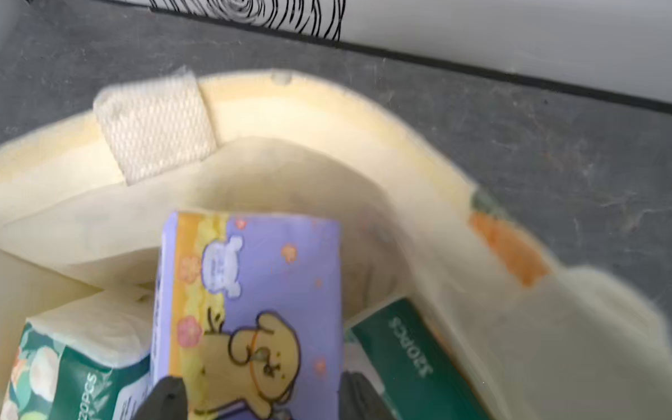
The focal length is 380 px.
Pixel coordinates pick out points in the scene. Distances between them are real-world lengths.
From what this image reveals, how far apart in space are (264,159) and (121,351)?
0.328 feet

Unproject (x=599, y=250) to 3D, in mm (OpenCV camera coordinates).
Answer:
(214, 29, 371)

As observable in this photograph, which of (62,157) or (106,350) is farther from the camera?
(106,350)

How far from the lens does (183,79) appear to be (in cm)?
12.3

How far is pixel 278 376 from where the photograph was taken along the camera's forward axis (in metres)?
0.11

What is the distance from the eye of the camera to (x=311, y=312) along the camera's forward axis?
0.11 metres

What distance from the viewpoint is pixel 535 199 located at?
1.266 feet

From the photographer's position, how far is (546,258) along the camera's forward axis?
96 millimetres

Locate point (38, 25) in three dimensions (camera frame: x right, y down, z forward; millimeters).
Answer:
(-477, -277, 505)

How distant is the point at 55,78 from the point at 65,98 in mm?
46

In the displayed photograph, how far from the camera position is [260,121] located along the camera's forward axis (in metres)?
0.14

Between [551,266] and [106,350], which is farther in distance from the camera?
[106,350]

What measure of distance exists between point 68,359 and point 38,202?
0.215 feet

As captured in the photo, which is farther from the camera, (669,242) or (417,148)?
(669,242)

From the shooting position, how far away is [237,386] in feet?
0.35

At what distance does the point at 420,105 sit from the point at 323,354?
0.35 meters

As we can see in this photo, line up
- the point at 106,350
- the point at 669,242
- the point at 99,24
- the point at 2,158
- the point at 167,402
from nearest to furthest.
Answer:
the point at 167,402 < the point at 2,158 < the point at 106,350 < the point at 669,242 < the point at 99,24

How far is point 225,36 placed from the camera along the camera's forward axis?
0.47 m

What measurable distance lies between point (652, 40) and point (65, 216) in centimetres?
46.5

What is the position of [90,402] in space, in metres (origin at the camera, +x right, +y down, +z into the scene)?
(-0.103, 0.076, 0.146)

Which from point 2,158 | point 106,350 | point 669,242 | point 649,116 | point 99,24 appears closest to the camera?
point 2,158

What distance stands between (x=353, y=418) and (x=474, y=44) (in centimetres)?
42.4

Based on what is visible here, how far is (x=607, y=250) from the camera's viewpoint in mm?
371
